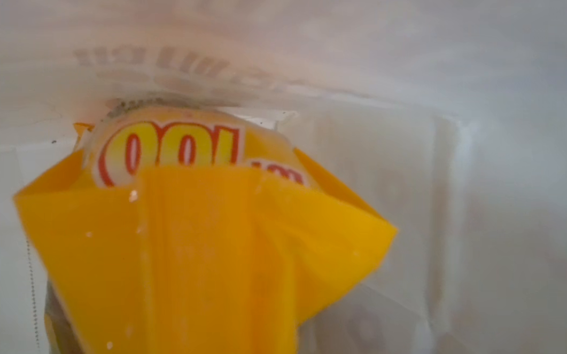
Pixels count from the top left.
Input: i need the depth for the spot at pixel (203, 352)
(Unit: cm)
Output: 5.8 cm.
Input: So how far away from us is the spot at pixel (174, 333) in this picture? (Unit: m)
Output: 0.057 m.
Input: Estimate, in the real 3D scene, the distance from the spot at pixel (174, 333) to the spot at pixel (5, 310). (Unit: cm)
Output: 18.3 cm.
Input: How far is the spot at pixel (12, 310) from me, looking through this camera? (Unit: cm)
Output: 17.4 cm.
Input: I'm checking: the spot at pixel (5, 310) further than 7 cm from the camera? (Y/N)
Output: Y.
